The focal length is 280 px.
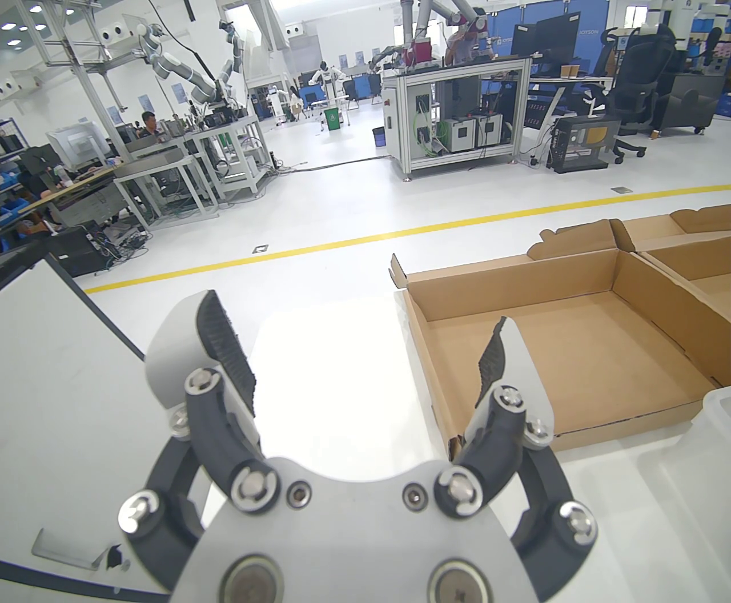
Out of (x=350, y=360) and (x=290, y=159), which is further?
(x=290, y=159)

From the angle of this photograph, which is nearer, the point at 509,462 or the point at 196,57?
the point at 509,462

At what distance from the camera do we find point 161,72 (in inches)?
95.85

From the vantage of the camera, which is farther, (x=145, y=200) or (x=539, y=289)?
(x=145, y=200)

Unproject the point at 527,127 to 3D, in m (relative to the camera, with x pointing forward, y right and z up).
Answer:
(2.726, 1.788, 1.862)

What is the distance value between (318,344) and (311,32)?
21.922ft

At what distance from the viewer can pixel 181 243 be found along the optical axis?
270.0 cm

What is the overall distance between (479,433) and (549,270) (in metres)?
0.40

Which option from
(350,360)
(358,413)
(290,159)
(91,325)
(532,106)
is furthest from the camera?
(290,159)

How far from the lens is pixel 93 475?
0.40 m

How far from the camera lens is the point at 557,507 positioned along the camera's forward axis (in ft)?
0.20

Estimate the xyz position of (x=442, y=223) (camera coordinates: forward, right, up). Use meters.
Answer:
(2.072, 0.655, 0.624)

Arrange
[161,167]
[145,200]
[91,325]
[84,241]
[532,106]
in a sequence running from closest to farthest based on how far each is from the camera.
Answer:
[91,325] < [84,241] < [532,106] < [161,167] < [145,200]

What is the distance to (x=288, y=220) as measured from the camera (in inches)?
104.00

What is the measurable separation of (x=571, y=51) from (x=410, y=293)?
3.20m

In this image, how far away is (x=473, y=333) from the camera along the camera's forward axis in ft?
1.25

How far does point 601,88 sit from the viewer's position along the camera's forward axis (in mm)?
2414

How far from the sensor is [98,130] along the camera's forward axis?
304.9cm

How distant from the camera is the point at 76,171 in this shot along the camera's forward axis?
9.091 feet

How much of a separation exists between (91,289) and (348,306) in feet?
9.74

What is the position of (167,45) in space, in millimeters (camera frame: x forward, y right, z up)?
(3411, -2602, 3577)

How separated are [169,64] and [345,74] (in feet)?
12.76

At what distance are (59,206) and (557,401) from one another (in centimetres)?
408.5
